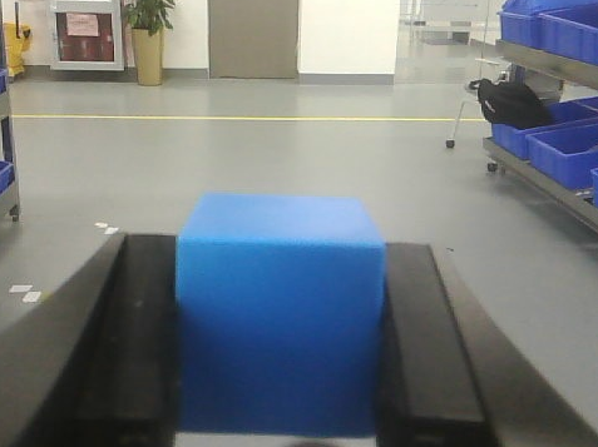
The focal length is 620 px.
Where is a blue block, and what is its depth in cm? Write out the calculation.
Position in the image: (281, 273)
Edges: (274, 433), (283, 197)
Size in the image = √((283 − 274)² + (433 − 197)²) = 236 px
Real size ≈ 3.9 cm
Depth = focal length × real size / size in the image = 620 × 3.9 / 236 = 10.2 cm
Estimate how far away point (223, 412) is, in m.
0.101
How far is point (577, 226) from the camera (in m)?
2.666
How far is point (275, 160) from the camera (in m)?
3.481
